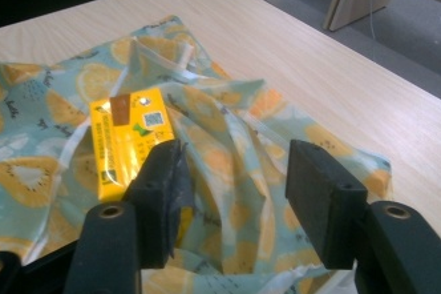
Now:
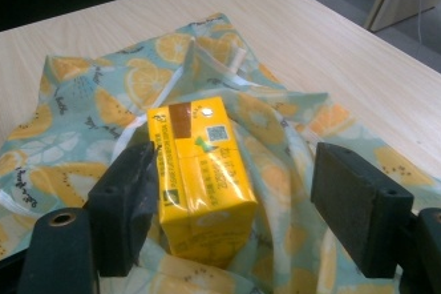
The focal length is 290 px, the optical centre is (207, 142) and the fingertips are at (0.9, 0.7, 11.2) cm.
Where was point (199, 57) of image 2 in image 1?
[145, 56]
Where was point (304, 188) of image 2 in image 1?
[246, 168]
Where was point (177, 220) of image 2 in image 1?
[115, 195]
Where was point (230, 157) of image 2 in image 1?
[164, 139]
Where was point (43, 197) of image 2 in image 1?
out of view
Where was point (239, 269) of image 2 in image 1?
[188, 246]
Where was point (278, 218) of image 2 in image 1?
[222, 196]
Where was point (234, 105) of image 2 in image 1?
[182, 98]
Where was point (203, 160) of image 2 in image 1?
[140, 143]
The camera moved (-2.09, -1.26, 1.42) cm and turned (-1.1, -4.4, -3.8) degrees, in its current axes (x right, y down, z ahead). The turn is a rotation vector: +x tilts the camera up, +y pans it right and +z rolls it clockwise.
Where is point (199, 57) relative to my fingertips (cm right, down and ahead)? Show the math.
Same point in image 1: (145, 56)
Lens distortion: small
With the camera's turn undone = (145, 56) rotated by (1.1, 4.4, 3.8) degrees = (174, 48)
Disparity in x = 174 - 199 = -25 px
Pixels from centre = 174 - 207 = -33 px
Depth = (focal length * move right - pixels from centre * move ahead) / disparity = (290 * (-2.09) - (-33) * 1.42) / (-25) = (-606.1 - (-46.86)) / (-25) = -559.24 / (-25) = 22.4 cm
Right of the camera = (x - centre x) * depth / focal length = (199 - 207) * 22.4 / 290 = -0.6 cm
Down from the camera = (y - centre y) * depth / focal length = (57 - 142) * 22.4 / 290 = -6.6 cm
Offset = (right, down, depth) - fingertips = (-0.6, -6.6, 22.4) - (0.9, 0.7, 11.2) = (-1.5, -7.3, 11.2) cm
Between the fingers? no
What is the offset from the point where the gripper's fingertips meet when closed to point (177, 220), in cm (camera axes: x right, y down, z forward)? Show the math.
Same point in image 1: (115, 195)
Lens distortion: small
With the camera's turn undone = (115, 195) rotated by (1.1, 4.4, 3.8) degrees = (136, 183)
Disparity in x = 136 - 177 = -41 px
Pixels from centre = 136 - 207 = -71 px
Depth = (focal length * move right - pixels from centre * move ahead) / disparity = (290 * (-2.09) - (-71) * 1.42) / (-41) = (-606.1 - (-100.82)) / (-41) = -505.28 / (-41) = 12.3 cm
Right of the camera = (x - centre x) * depth / focal length = (177 - 207) * 12.3 / 290 = -1.3 cm
Down from the camera = (y - centre y) * depth / focal length = (220 - 142) * 12.3 / 290 = 3.3 cm
Offset = (right, down, depth) - fingertips = (-1.3, 3.3, 12.3) - (0.9, 0.7, 11.2) = (-2.2, 2.6, 1.1) cm
Between the fingers? no
